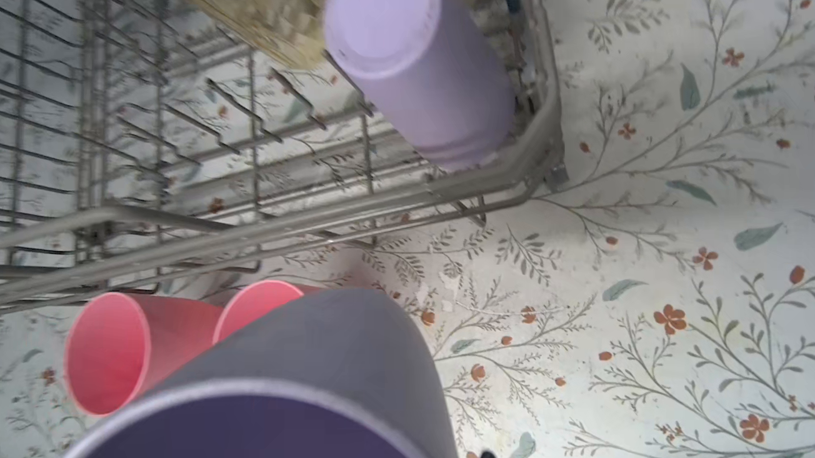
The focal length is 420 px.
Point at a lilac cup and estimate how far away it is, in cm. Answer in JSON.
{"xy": [407, 42], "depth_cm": 18.6}
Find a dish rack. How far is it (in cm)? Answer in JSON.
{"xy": [69, 159], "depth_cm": 48.9}
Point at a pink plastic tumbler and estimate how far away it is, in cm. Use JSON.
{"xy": [115, 373], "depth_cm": 33.1}
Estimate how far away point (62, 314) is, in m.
0.46
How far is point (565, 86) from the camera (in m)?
0.34
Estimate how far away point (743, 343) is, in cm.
27.9
